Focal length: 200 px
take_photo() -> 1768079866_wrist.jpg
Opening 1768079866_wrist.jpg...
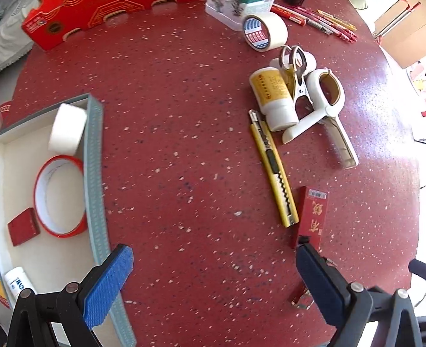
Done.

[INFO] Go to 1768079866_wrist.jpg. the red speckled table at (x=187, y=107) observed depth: 16.8 centimeters
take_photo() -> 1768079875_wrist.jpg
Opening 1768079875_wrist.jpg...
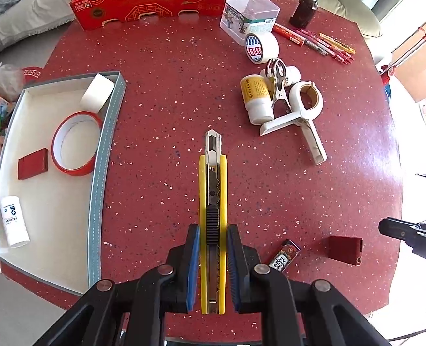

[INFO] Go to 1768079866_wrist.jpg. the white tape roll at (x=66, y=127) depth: 12.4 centimeters
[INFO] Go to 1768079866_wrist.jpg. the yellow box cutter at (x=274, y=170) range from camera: 16.4 centimeters
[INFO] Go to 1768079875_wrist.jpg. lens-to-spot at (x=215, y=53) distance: 28.4 centimeters
